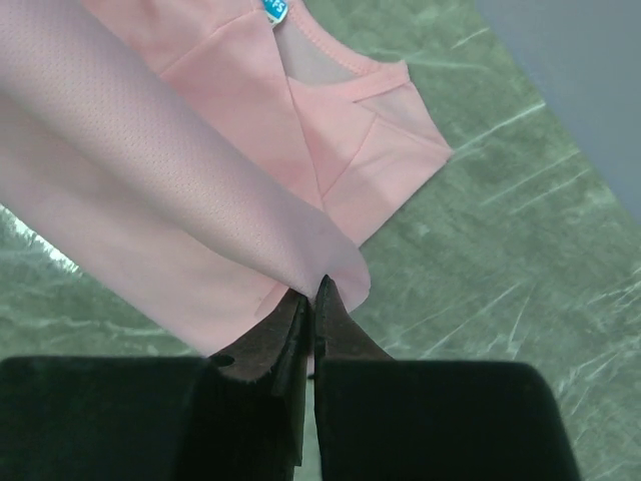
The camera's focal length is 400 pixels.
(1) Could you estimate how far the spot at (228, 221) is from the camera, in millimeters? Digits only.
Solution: 131
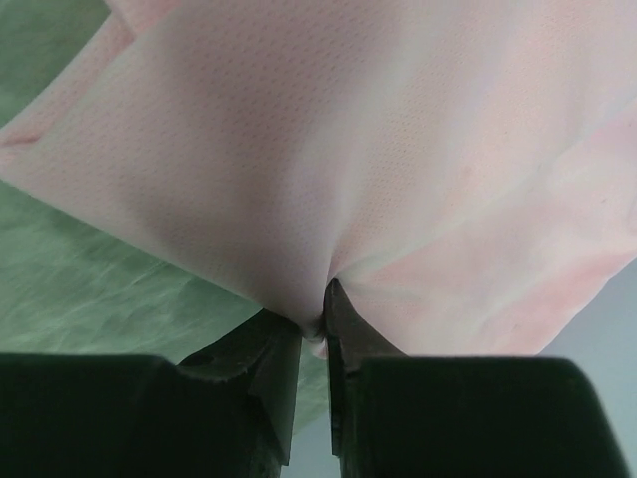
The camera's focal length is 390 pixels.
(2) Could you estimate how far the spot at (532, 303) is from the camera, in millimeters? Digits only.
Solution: 218
